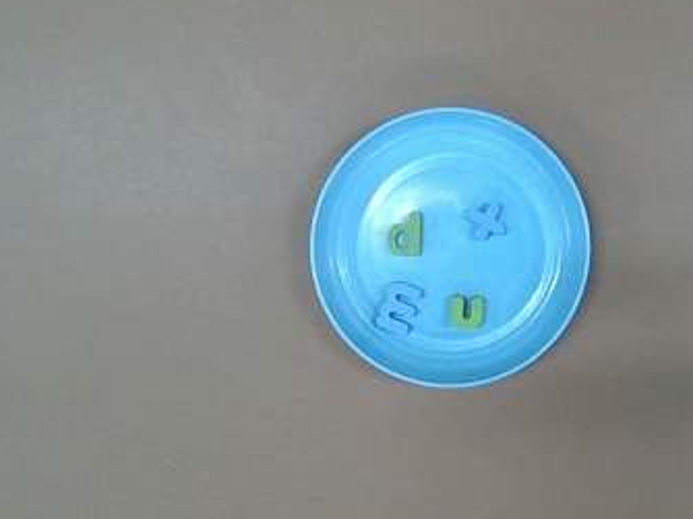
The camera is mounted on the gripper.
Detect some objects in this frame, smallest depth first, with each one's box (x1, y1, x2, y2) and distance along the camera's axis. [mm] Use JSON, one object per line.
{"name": "green letter", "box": [387, 211, 422, 256], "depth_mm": 588}
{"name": "blue letter", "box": [463, 203, 507, 240], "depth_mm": 591}
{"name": "blue plate", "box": [310, 108, 592, 387], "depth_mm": 593}
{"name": "blue letter", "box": [374, 281, 424, 335], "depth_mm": 593}
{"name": "green letter", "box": [451, 296, 486, 329], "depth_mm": 596}

